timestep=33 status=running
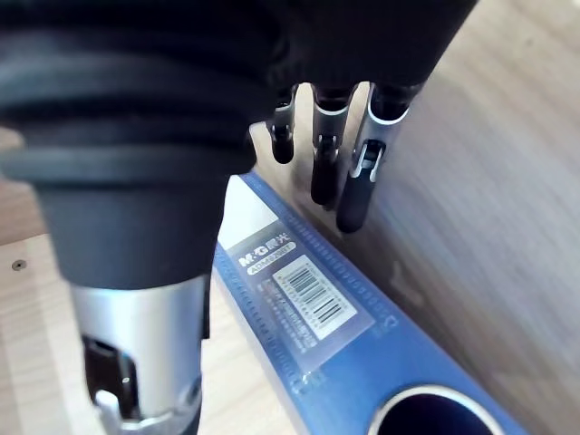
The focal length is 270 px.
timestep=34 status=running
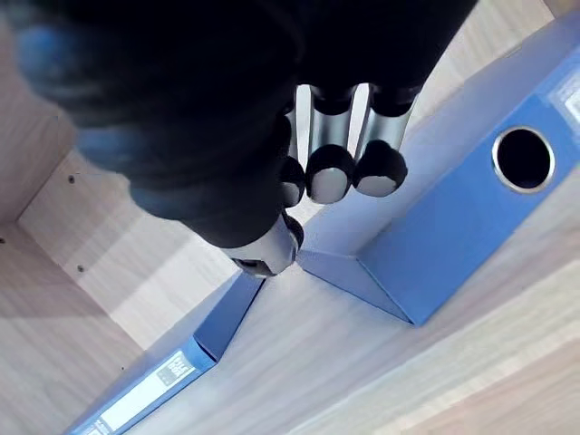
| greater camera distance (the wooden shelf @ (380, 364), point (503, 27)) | point (503, 27) |
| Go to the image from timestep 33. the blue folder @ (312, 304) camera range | 0.11 m |
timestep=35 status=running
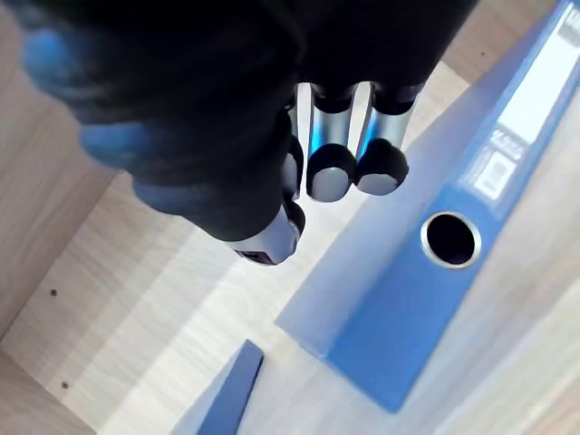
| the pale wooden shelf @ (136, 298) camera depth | 0.44 m |
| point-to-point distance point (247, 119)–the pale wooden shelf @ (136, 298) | 0.47 m |
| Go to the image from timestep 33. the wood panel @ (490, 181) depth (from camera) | 0.11 m |
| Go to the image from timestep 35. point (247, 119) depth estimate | 0.06 m |
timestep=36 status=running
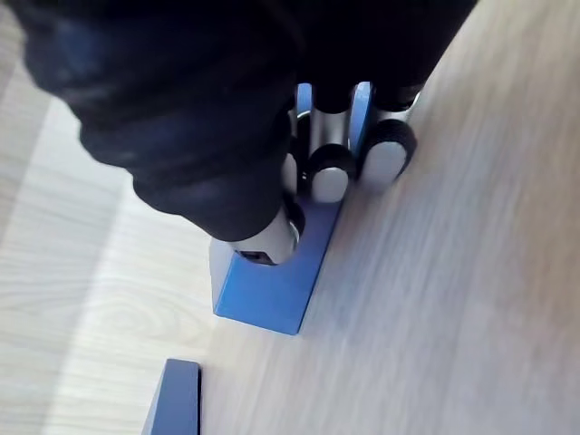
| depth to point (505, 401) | 0.07 m |
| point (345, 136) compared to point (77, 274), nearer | point (345, 136) |
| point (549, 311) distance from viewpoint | 0.06 m |
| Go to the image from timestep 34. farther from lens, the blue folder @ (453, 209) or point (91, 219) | point (91, 219) |
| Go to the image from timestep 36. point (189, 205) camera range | 0.06 m |
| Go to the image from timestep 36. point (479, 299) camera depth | 0.08 m |
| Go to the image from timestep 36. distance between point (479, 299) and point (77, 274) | 0.41 m |
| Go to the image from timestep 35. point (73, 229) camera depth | 0.41 m |
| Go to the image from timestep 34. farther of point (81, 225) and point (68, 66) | point (81, 225) |
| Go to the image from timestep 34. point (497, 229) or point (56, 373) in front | point (497, 229) |
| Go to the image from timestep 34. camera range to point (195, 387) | 0.26 m |
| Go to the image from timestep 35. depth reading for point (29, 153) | 0.28 m |
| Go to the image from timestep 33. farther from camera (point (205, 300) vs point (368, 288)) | point (368, 288) |
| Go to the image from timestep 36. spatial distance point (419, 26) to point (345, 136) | 0.05 m |
